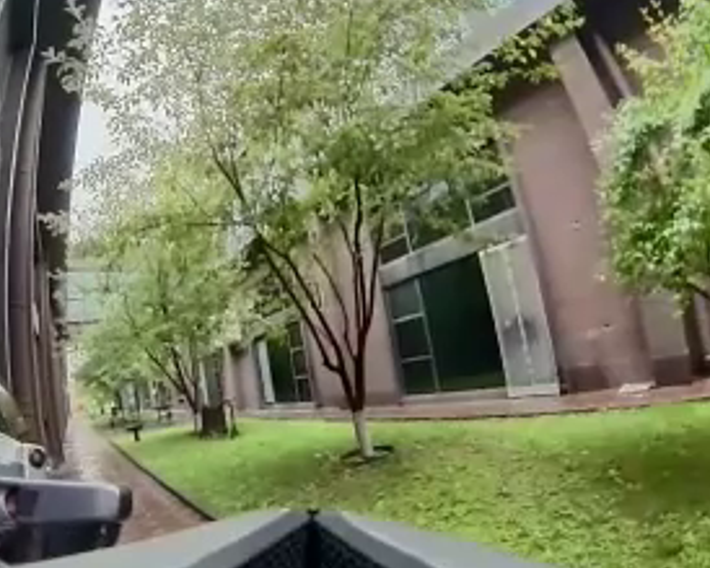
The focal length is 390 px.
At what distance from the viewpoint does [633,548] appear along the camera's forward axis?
133.7cm

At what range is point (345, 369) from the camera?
14.294 feet

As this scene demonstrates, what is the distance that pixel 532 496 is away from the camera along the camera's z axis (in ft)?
7.38

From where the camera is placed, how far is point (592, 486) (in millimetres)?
2142

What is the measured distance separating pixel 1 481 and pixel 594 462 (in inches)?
130.42

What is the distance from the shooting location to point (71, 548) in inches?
7.41

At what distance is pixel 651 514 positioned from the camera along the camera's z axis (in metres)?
1.56

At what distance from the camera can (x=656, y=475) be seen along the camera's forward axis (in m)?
1.99

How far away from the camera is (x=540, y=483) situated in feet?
7.97

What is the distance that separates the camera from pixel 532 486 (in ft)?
7.88

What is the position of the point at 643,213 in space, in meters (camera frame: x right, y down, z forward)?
(1.759, -0.450, 2.140)

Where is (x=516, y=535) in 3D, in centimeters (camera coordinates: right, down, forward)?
(90.0, 131.9, 179.5)

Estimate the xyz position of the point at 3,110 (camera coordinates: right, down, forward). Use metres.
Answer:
(-2.665, -1.437, 2.248)
